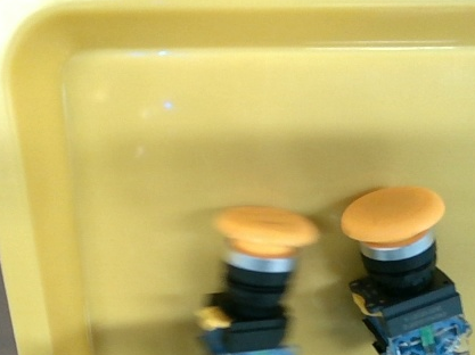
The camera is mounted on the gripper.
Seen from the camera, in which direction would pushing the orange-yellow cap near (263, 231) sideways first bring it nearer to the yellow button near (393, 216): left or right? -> right
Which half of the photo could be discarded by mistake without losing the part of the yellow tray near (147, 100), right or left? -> right
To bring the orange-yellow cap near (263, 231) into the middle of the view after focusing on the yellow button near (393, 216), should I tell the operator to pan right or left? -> left
